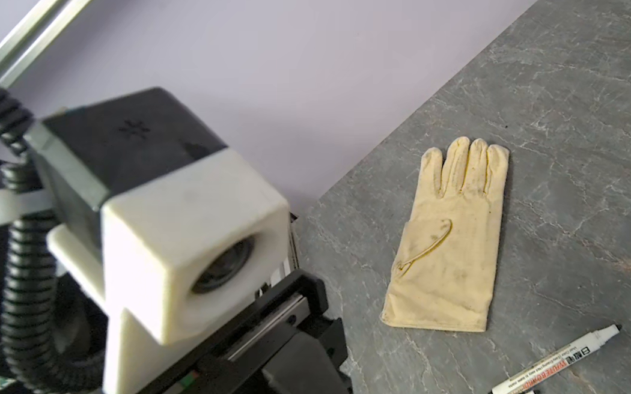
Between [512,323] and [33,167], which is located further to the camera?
[512,323]

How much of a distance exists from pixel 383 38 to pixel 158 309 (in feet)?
2.001

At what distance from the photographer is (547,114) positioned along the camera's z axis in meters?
0.448

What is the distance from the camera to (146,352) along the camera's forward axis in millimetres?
126

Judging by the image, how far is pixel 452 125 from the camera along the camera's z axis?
1.852 feet

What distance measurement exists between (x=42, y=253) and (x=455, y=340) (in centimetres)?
35.1

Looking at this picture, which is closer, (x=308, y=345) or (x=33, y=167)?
(x=33, y=167)

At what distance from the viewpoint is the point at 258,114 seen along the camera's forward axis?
67.5 cm

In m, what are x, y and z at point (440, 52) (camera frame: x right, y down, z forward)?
(0.206, -0.221, 0.644)

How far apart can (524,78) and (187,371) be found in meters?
0.530

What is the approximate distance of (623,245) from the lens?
305 millimetres

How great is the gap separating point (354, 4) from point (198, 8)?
20.5 cm

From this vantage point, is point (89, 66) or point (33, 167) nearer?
point (33, 167)

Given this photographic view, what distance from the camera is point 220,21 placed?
0.606 metres

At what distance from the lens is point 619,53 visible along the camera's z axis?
41.7 cm

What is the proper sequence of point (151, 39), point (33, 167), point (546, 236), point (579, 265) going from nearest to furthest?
point (33, 167), point (579, 265), point (546, 236), point (151, 39)

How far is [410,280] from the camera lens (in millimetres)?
457

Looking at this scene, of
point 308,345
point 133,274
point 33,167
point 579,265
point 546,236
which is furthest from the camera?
point 546,236

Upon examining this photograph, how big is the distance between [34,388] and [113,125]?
0.084 metres

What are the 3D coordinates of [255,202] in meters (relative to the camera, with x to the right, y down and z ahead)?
(-0.012, 0.001, 0.094)

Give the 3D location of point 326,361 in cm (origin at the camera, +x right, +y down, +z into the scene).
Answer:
(0.5, 5.4, 14.1)

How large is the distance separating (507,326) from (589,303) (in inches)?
3.05

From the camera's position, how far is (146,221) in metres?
0.088
